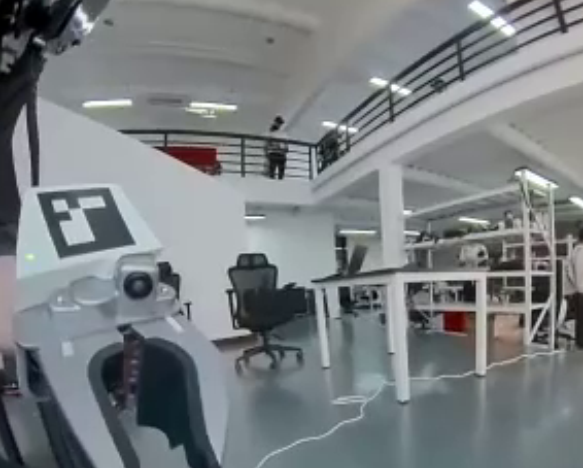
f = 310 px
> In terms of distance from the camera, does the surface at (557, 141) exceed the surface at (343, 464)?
yep
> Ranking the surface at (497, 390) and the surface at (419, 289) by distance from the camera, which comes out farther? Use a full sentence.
As for the surface at (497, 390) and the surface at (419, 289), the farther away is the surface at (419, 289).
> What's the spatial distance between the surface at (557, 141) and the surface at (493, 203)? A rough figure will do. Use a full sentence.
The straight-line distance between the surface at (557, 141) and the surface at (493, 203) is 1.5 m.
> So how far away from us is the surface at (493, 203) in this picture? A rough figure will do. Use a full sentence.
Looking through the camera, the surface at (493, 203) is about 3.3 m away.
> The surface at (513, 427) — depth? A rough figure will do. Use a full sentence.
The distance between the camera and the surface at (513, 427) comes out to 0.9 m.
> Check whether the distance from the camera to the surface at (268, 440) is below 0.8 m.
nope
